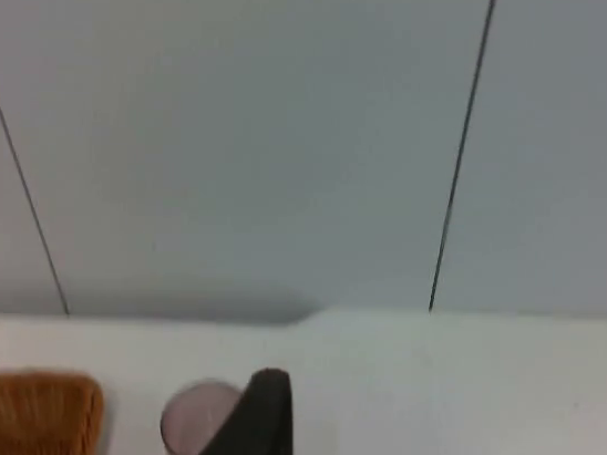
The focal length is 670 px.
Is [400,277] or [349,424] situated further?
[400,277]

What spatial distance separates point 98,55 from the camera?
555mm

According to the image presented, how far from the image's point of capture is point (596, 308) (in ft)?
2.378

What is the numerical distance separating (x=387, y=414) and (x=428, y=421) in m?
0.039

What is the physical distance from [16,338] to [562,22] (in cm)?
60.7

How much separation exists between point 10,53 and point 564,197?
49.7 centimetres

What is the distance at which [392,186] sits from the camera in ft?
2.064

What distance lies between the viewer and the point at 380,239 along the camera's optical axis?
26.56 inches

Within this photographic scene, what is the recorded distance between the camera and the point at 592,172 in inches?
23.86

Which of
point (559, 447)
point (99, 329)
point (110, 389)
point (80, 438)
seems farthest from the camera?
point (99, 329)

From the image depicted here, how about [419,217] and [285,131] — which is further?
[419,217]

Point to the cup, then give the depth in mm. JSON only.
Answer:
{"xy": [195, 426], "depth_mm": 568}

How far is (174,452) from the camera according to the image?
0.505 m

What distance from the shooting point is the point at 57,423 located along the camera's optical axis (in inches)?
24.10

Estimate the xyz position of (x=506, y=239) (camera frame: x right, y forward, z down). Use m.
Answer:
(0.201, 0.665, 0.012)

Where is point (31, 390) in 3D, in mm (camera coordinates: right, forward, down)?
(-238, 601, 143)

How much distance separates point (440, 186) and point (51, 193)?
1.210ft

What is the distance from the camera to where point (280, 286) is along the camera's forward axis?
2.385ft
